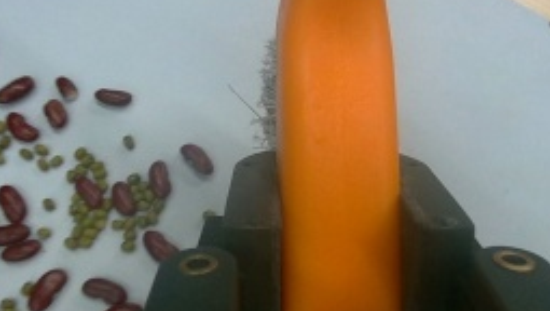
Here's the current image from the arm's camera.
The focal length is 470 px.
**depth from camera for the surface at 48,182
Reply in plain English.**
190 millimeters.

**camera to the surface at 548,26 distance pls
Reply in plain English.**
That's 271 millimeters.

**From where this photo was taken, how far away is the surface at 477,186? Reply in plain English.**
216 millimeters, roughly.

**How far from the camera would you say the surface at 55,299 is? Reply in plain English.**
Somewhere near 171 millimeters.

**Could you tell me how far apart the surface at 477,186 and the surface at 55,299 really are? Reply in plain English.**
~186 millimeters

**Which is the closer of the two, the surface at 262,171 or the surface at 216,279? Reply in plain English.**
Closer: the surface at 216,279

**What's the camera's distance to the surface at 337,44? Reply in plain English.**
The camera is 74 millimeters from the surface at 337,44.

